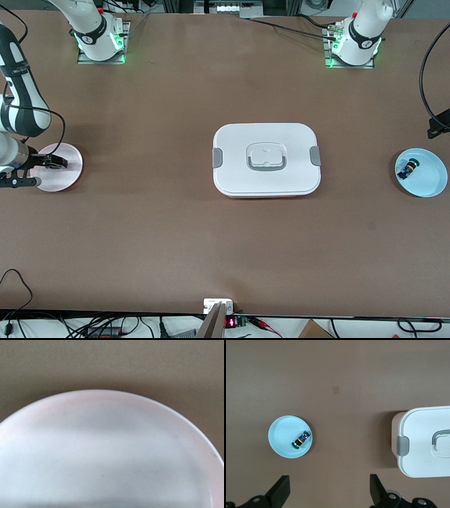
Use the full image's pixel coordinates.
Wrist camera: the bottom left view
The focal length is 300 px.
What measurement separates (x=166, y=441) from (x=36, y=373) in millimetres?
94

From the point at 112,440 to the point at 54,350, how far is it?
67 millimetres

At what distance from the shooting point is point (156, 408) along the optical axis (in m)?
0.180

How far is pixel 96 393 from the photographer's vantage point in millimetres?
175

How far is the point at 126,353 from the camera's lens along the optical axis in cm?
18.9

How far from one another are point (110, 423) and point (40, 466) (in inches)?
2.22

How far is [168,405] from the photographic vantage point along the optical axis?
19.6 cm

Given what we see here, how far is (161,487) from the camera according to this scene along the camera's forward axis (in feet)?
0.673

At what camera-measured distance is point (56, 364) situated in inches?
7.48

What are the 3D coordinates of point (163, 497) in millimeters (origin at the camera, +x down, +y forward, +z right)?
(52, 207, 37)

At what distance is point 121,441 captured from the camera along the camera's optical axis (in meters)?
0.198

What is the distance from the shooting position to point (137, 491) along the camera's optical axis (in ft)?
0.677

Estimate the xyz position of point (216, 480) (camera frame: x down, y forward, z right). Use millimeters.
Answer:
(38, 193, 70)

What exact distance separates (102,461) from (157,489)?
0.145 ft

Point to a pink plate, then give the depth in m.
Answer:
(96,446), 0.199 m
